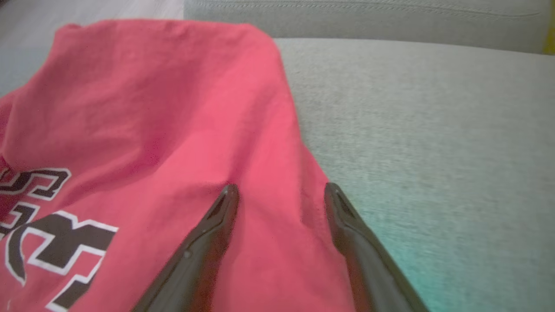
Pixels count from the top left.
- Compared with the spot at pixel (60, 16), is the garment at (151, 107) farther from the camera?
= No.
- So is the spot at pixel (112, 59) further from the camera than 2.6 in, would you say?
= Yes.
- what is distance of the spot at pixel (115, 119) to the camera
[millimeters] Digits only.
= 119
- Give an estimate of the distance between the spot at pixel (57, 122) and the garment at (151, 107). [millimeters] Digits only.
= 52
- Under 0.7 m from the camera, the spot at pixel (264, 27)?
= Yes.
